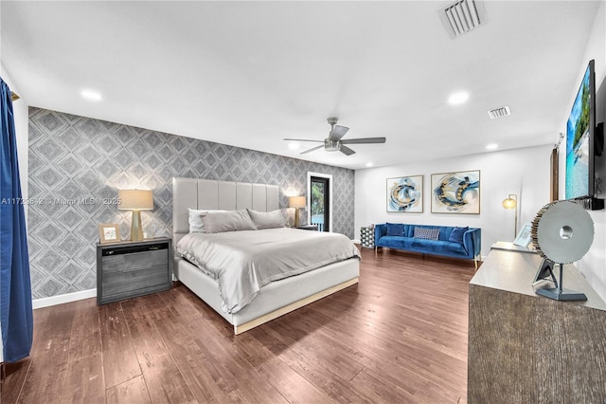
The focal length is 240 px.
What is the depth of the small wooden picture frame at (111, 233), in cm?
321.5
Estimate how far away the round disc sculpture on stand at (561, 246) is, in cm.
96.6
